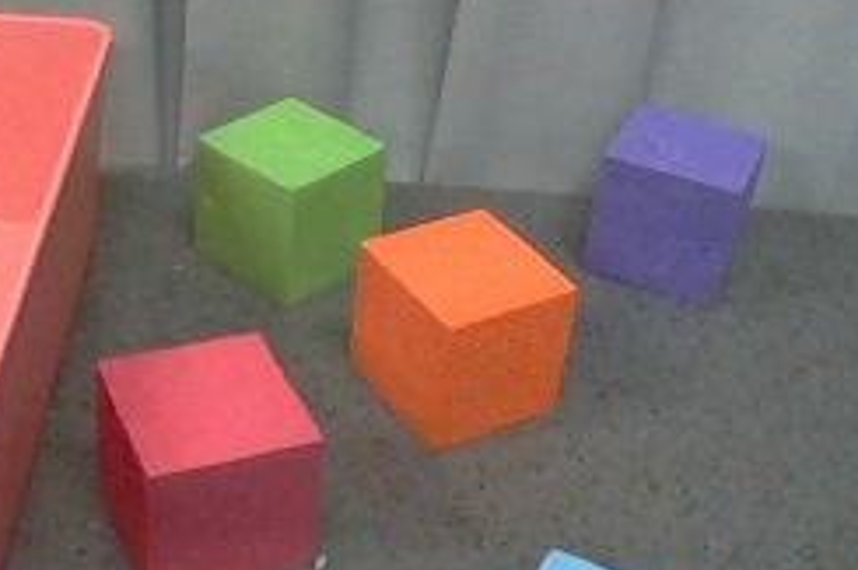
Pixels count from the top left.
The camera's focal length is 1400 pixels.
To grasp the orange cube at 467,309, the gripper must open about 9.5 centimeters.
Seen from the camera, the orange cube at 467,309 lies at a depth of 51.3 centimeters.
